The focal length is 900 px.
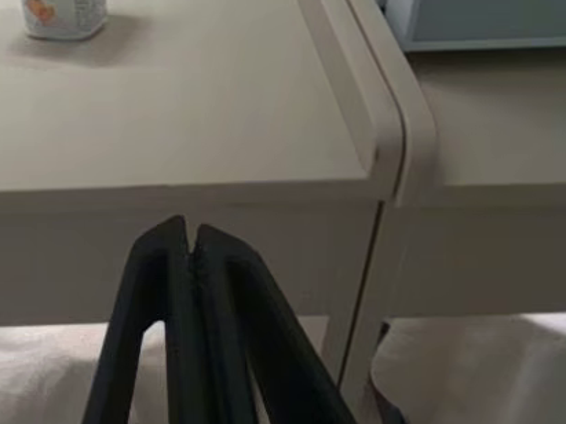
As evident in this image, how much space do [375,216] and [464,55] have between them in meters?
0.132

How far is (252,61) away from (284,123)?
0.213 feet

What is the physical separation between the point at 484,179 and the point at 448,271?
0.063 m

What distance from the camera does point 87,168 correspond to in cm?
43.9

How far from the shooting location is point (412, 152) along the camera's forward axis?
1.469 ft

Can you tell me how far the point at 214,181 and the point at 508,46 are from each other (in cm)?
20.4

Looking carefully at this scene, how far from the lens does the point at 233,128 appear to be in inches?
18.86

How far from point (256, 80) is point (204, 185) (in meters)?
0.101

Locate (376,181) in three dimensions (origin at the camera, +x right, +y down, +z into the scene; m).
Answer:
(0.043, -0.014, 0.456)

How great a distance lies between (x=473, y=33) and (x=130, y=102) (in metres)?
0.195

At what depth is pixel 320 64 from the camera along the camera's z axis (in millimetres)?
537

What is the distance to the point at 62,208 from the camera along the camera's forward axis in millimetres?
431

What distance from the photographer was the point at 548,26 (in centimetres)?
54.4

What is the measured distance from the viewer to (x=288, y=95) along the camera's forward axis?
0.508 m

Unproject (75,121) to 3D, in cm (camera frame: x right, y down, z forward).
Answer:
(-11.1, -4.8, 47.1)

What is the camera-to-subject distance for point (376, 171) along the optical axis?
452mm

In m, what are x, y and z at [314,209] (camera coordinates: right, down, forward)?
(0.014, -0.001, 0.468)

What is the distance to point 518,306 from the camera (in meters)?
0.535
